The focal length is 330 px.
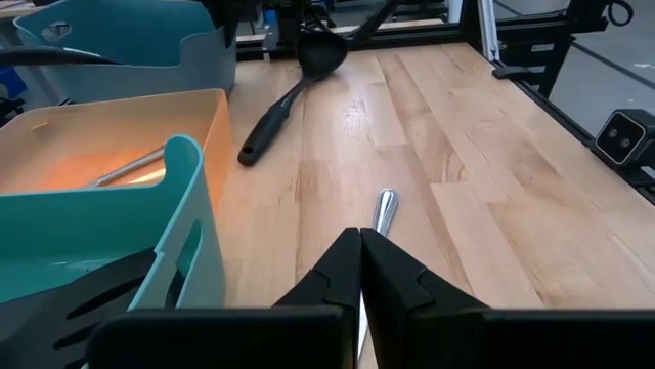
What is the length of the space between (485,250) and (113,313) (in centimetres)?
29.5

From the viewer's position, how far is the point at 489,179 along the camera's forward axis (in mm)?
354

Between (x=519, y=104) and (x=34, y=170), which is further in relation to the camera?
(x=519, y=104)

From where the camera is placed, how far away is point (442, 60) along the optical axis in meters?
0.62

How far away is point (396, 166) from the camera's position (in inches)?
15.08

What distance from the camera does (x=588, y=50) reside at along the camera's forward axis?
112.05 inches

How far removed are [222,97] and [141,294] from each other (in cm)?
31.7

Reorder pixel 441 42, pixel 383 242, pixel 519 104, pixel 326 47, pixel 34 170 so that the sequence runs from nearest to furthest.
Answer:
pixel 383 242 → pixel 34 170 → pixel 519 104 → pixel 326 47 → pixel 441 42

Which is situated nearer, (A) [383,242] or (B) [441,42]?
(A) [383,242]

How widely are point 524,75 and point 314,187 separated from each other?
418 mm

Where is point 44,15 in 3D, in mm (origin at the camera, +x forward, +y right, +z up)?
(470, -408, 247)

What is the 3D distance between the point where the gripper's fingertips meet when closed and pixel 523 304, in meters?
0.20

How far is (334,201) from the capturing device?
34.6cm

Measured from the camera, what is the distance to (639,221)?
0.30 metres

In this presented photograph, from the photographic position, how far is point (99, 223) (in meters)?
0.28

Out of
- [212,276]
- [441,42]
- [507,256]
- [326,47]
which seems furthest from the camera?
[441,42]

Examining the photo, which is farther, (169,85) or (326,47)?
(326,47)

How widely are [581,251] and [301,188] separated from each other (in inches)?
10.44

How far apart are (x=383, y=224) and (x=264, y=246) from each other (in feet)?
0.37

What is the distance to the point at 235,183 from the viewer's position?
15.00 inches

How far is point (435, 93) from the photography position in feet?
1.69

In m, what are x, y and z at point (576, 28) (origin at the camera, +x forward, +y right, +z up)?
(0.673, 0.505, 0.329)

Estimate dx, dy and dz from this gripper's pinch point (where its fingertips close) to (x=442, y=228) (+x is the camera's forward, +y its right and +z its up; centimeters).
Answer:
(19.9, 9.5, -1.7)

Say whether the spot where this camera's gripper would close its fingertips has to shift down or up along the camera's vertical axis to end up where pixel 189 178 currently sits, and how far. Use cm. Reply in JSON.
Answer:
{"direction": "up", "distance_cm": 2.6}

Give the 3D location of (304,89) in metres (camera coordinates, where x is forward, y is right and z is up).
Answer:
(0.565, -0.044, 0.169)

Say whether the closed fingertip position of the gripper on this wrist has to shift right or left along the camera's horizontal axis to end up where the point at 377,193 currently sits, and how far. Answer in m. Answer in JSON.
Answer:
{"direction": "right", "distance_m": 0.040}

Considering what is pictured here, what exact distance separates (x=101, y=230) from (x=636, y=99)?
10.062 feet
